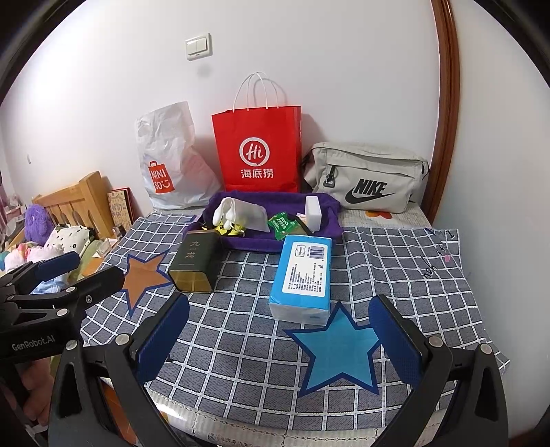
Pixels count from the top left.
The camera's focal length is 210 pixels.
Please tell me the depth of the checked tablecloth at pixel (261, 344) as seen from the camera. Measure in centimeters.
29.4 centimetres
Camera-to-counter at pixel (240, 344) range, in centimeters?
29.5 centimetres
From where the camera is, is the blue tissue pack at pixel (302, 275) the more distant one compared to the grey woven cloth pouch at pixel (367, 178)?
no
